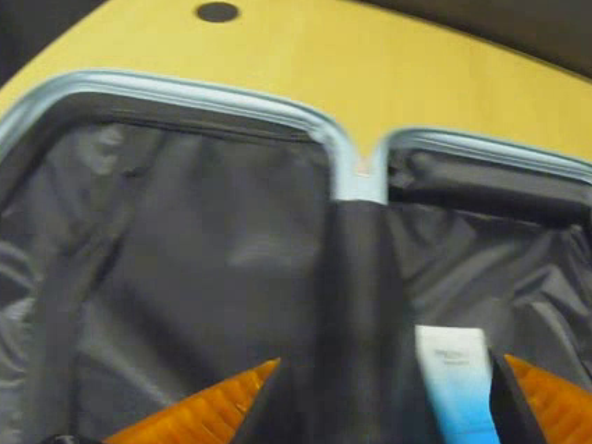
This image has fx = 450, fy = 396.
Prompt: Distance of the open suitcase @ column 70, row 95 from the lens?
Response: The open suitcase @ column 70, row 95 sits about 26.0 cm away.

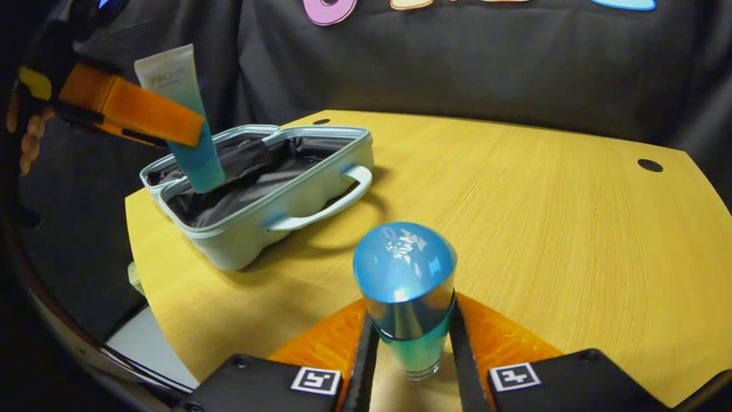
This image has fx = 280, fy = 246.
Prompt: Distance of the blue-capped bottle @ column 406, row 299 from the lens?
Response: The blue-capped bottle @ column 406, row 299 sits about 8.5 cm away.

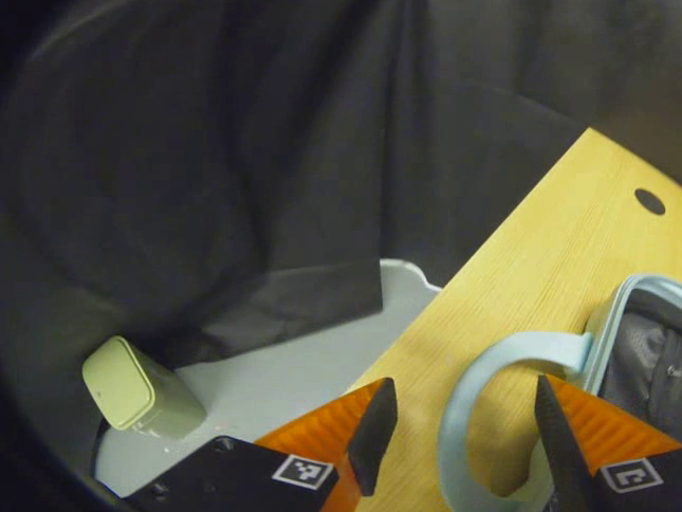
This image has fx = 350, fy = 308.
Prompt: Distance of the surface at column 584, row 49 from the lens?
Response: The surface at column 584, row 49 sits about 29.7 cm away.

